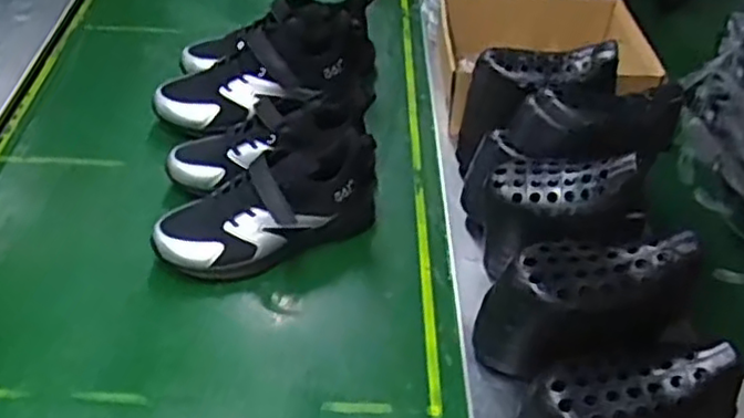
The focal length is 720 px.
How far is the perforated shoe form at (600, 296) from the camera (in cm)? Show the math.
Edges: (472, 329), (700, 256)
Physical size across the view ~ 20.5 cm
Apparent size = sqrt((700 - 472)**2 + (329 - 256)**2) = 239 px
Distance = focal length * physical size / apparent size = 720 * 20.5 / 239 = 61.8 cm
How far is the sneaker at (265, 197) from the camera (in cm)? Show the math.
Edges: (154, 251), (375, 163)
Physical size across the view ~ 26.3 cm
Apparent size = sqrt((375 - 154)**2 + (251 - 163)**2) = 238 px
Distance = focal length * physical size / apparent size = 720 * 26.3 / 238 = 79.6 cm
